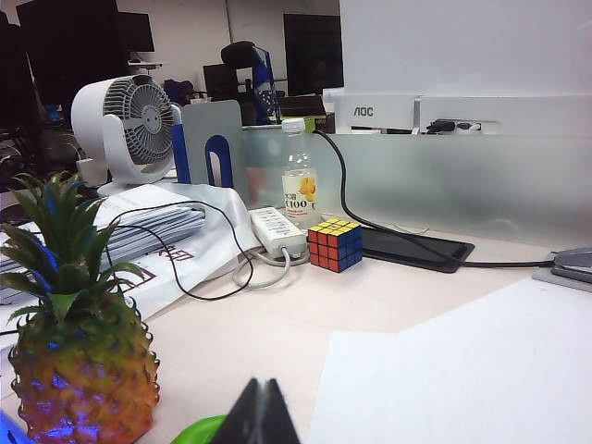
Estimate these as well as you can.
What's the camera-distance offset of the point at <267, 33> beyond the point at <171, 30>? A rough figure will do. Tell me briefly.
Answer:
0.8 metres.
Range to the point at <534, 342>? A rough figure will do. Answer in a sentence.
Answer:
That's 0.4 metres.
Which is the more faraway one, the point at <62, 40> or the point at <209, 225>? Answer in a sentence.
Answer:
The point at <62, 40> is deeper.
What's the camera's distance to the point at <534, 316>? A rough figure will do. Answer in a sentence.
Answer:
The depth is 0.5 metres.
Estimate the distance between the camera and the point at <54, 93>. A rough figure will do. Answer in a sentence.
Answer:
That's 1.5 metres.
